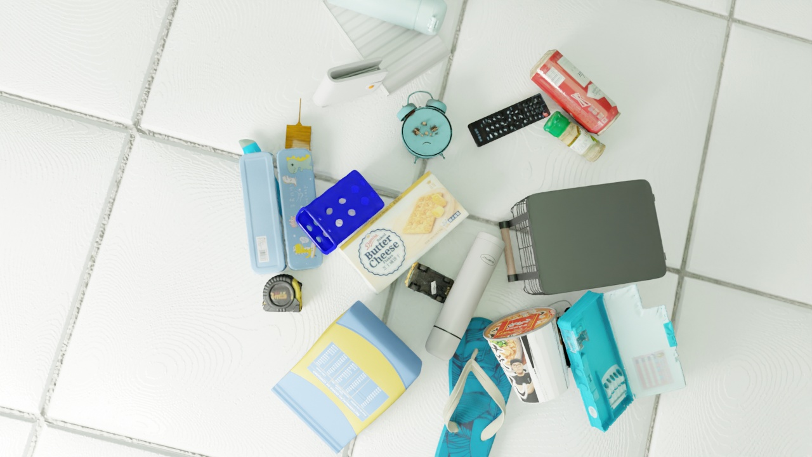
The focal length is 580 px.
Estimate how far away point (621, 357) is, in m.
0.917
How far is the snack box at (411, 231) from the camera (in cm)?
99.3
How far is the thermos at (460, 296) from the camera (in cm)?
98.5
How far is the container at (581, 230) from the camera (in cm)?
97.6
